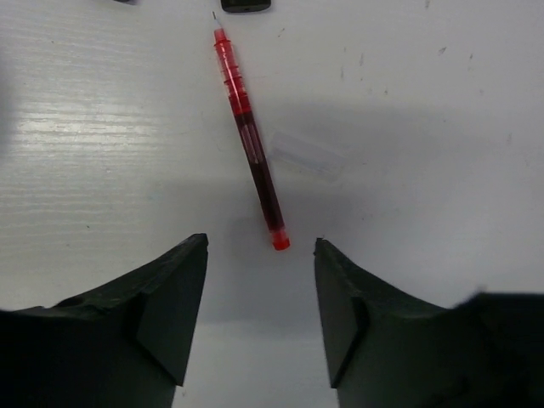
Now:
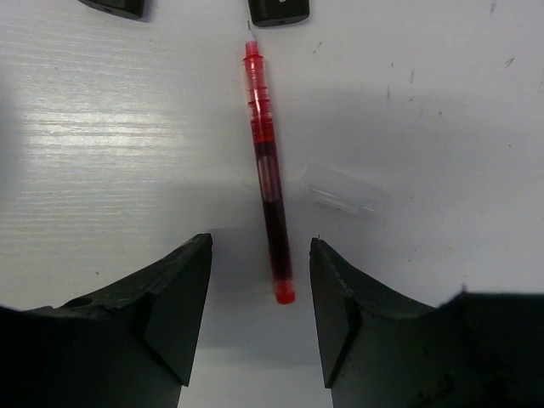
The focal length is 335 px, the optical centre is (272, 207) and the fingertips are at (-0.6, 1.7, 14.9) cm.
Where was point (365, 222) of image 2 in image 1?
[324, 183]
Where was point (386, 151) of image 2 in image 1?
[341, 123]
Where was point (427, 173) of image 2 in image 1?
[376, 143]
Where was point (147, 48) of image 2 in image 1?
[133, 27]
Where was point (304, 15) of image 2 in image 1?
[267, 4]
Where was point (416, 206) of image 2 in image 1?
[367, 170]
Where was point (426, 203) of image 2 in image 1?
[375, 169]
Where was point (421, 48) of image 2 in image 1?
[368, 35]
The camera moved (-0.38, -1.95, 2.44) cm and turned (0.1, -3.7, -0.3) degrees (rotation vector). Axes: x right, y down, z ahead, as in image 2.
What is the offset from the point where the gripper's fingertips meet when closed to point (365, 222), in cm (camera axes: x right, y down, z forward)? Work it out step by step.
Same point in image 1: (324, 183)
Lens distortion: small
Without the rotation = (324, 183) rotated by (-0.1, 3.7, 0.3) degrees = (347, 184)
Parallax in y = 184 − 222 = -38 px
Pixels from centre = 184 − 207 = -23 px
Depth = (focal length × move down − pixels from centre × move ahead) / parallax = (335 × (-1.95) − (-23) × 2.44) / (-38) = (-653.25 − (-56.12)) / (-38) = -597.13 / (-38) = 15.7 cm
Right of the camera = (x − centre x) × depth / focal length = (365 − 272) × 15.7 / 335 = 4.4 cm
Down from the camera = (y − centre y) × depth / focal length = (222 − 207) × 15.7 / 335 = 0.7 cm
Offset = (right, down, depth) − fingertips = (4.4, 0.7, 15.7) − (-0.6, 1.7, 14.9) = (5.0, -1.0, 0.8) cm
If I closed now, would that point be between the fingertips? maybe
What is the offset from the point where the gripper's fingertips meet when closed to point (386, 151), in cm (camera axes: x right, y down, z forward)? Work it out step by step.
Same point in image 1: (341, 123)
Lens distortion: small
Without the rotation = (341, 123) rotated by (-0.1, 3.7, 0.3) degrees = (364, 123)
Parallax in y = 123 − 151 = -28 px
Pixels from centre = 123 − 207 = -84 px
Depth = (focal length × move down − pixels from centre × move ahead) / parallax = (335 × (-1.95) − (-84) × 2.44) / (-28) = (-653.25 − (-204.96)) / (-28) = -448.29 / (-28) = 16.0 cm
Right of the camera = (x − centre x) × depth / focal length = (386 − 272) × 16.0 / 335 = 5.4 cm
Down from the camera = (y − centre y) × depth / focal length = (151 − 207) × 16.0 / 335 = -2.7 cm
Offset = (right, down, depth) − fingertips = (5.4, -2.7, 16.0) − (-0.6, 1.7, 14.9) = (6.0, -4.4, 1.1) cm
If I closed now, would that point be between the fingertips? no
